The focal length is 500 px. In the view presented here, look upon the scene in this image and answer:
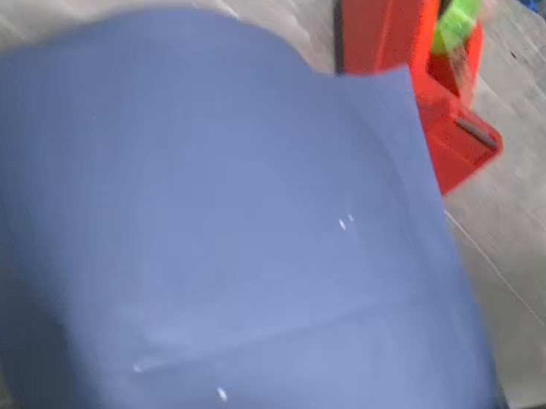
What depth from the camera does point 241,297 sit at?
0.357 feet

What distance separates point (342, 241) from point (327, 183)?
1.6 centimetres

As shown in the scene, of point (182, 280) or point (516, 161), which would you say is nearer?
point (182, 280)

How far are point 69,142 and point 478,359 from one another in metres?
0.14

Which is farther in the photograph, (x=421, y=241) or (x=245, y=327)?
(x=421, y=241)

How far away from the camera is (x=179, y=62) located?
0.13 metres

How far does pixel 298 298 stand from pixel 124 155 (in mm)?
51

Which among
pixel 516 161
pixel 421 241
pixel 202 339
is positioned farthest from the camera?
pixel 516 161

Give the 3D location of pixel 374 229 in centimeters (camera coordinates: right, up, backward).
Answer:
(2.8, -0.8, -14.5)

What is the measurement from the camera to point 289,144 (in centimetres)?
13.5

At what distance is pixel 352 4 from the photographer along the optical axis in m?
0.35

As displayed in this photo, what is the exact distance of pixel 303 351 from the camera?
11.4 centimetres

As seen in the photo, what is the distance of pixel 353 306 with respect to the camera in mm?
128

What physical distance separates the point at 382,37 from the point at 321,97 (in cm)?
17.2

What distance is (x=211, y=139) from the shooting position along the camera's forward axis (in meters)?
0.12

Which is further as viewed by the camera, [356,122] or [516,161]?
[516,161]

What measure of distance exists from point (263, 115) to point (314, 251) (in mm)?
36

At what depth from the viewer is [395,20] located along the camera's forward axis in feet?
1.02

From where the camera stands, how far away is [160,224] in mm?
107

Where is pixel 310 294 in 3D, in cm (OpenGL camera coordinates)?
(0.9, -2.1, -12.0)

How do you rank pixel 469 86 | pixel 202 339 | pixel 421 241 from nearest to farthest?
pixel 202 339 < pixel 421 241 < pixel 469 86

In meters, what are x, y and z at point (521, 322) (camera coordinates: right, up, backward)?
(0.174, -0.080, -0.356)

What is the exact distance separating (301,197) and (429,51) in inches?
7.88
